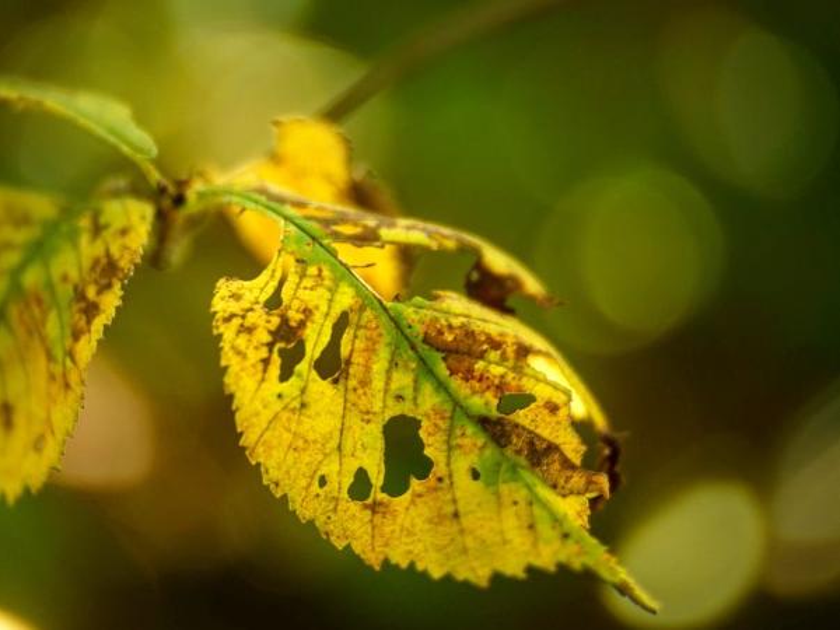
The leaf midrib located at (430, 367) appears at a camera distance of fourteen centimetres.
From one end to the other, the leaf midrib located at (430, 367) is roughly seven centimetres.
